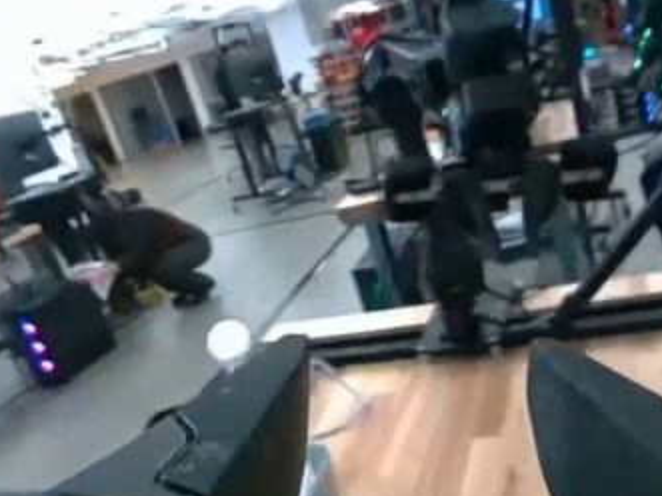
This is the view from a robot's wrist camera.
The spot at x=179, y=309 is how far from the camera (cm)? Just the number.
507.2

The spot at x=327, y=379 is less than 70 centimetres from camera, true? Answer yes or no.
no

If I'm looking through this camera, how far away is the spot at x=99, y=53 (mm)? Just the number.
5854

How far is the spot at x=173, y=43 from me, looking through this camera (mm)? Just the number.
5946

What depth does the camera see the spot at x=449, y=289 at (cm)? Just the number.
95.3

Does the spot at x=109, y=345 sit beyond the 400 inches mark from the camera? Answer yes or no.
no

